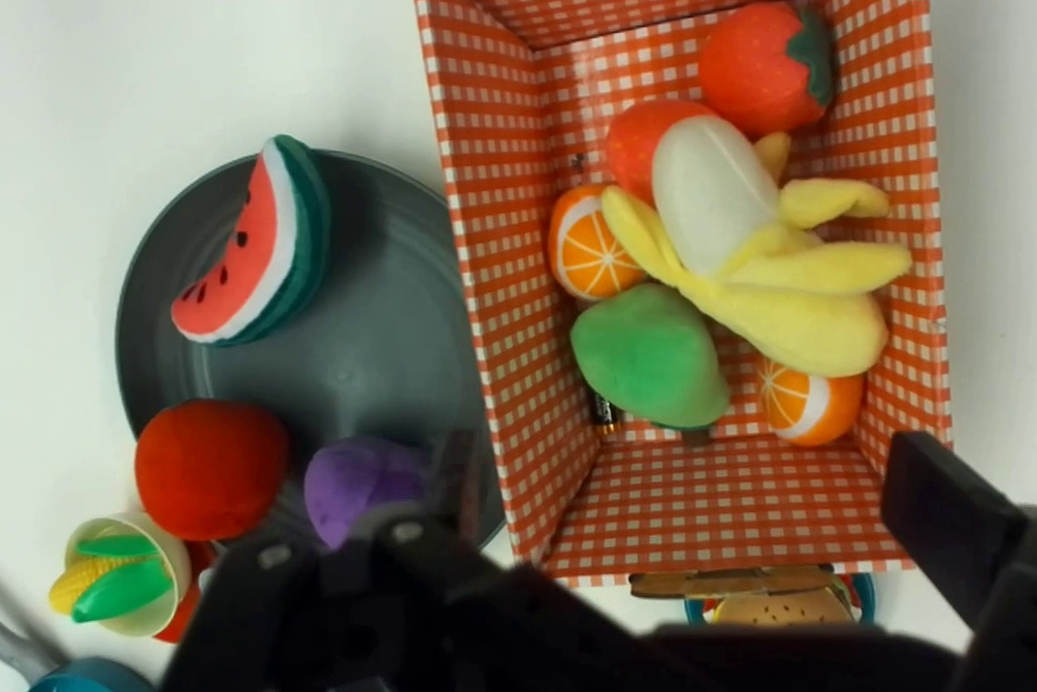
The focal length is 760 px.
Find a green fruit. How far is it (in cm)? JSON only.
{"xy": [650, 357], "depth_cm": 33.3}
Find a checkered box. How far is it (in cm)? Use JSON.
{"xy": [522, 325], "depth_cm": 35.0}
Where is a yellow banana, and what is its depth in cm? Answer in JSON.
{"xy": [785, 280], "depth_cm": 28.3}
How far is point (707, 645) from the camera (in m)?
0.093
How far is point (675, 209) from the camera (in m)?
0.297
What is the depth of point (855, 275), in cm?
27.3
